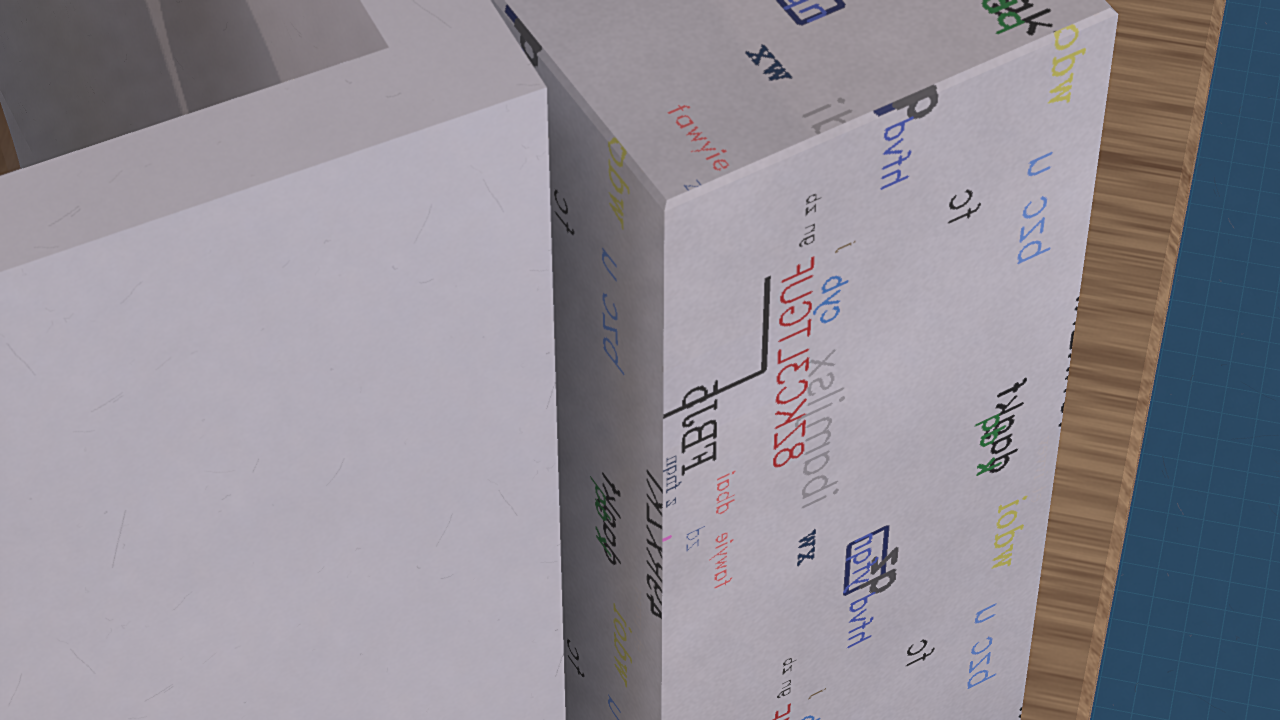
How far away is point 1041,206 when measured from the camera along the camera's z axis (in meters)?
0.470

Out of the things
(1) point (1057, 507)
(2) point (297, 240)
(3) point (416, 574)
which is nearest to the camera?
(2) point (297, 240)

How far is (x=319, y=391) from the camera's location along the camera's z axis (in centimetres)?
43.6

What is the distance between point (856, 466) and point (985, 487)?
0.098 ft

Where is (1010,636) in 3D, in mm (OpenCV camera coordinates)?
(56, 42, 546)

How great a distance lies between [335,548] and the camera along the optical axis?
460mm

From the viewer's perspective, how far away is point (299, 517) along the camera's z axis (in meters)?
0.452

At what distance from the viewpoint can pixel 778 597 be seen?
502mm

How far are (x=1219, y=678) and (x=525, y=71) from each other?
1034 millimetres

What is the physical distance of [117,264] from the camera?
0.405 meters

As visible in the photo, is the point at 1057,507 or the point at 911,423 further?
the point at 1057,507

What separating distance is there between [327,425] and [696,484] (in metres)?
0.055

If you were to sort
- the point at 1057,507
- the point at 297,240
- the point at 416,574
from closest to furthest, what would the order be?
the point at 297,240
the point at 416,574
the point at 1057,507

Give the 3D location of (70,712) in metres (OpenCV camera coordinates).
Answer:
(-0.073, 0.045, 0.460)

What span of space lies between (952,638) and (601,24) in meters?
0.133

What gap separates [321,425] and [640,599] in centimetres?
7.1

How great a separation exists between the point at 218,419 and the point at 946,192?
9.7 centimetres

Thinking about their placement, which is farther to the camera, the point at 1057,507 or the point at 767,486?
the point at 1057,507

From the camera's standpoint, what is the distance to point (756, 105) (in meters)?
0.438

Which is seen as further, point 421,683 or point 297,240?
point 421,683

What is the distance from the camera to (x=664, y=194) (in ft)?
1.406

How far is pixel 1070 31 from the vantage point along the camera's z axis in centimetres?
44.7

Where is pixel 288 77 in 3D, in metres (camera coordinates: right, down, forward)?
(-0.046, -0.037, 0.475)
